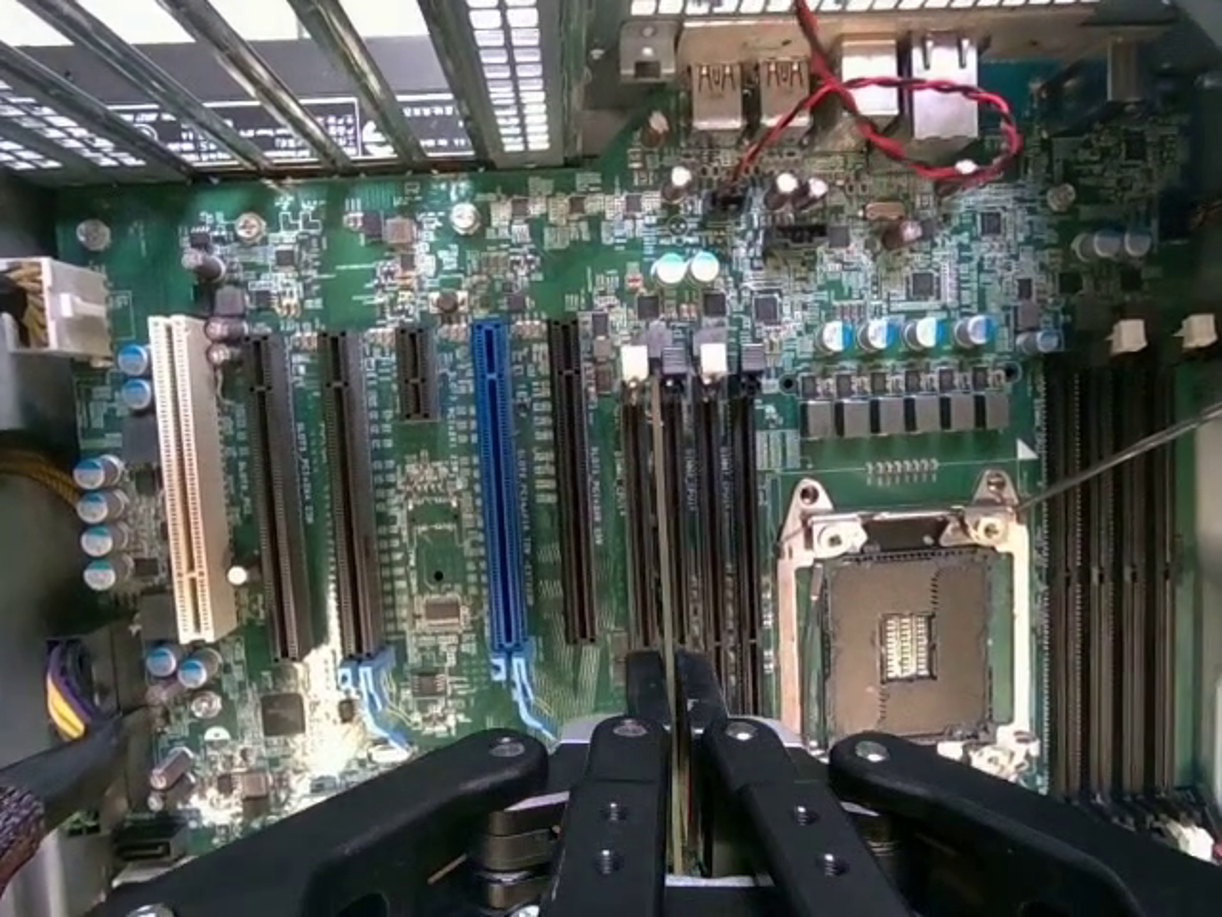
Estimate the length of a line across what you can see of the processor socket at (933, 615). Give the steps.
Real span ≈ 7.8 cm
Opposite edges: (775, 621), (1029, 613)
Apparent span = √((1029 − 775)² + (621 − 613)²) = 254 px
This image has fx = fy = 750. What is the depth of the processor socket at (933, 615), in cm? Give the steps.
Depth = focal length × real span ÷ apparent span = 750 × 7.8 ÷ 254 = 23.0 cm
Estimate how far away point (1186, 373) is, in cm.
22.2
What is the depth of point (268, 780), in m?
0.22
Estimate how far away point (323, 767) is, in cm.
21.8
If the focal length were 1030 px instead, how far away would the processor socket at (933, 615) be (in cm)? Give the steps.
Depth = focal length × real span ÷ apparent span = 1030 × 7.8 ÷ 254 = 31.6 cm
